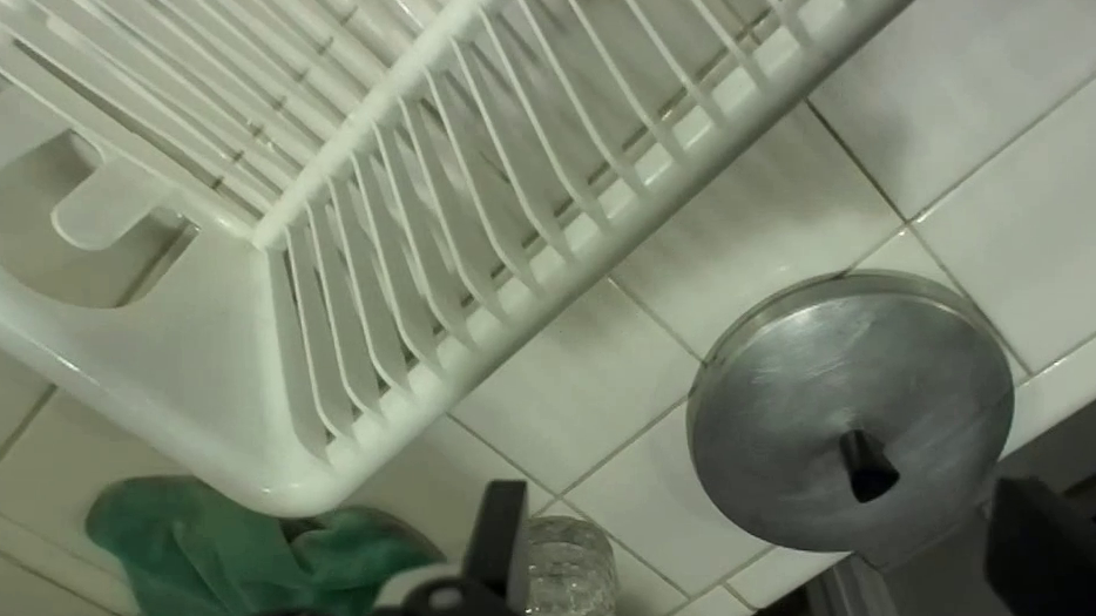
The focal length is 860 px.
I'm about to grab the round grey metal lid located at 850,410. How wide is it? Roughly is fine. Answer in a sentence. Edge to edge, the round grey metal lid located at 850,410 spans 15 cm.
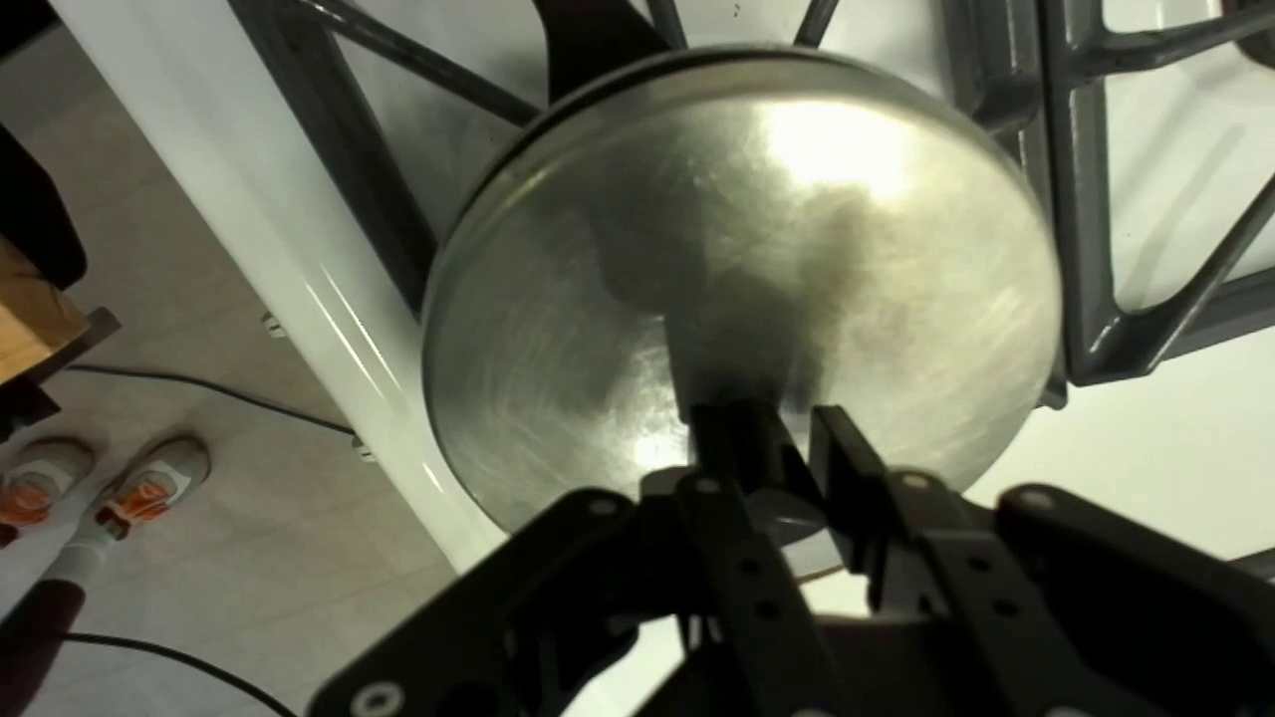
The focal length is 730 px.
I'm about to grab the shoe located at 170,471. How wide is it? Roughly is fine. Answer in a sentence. Edge to edge, the shoe located at 170,471 spans 11 cm.
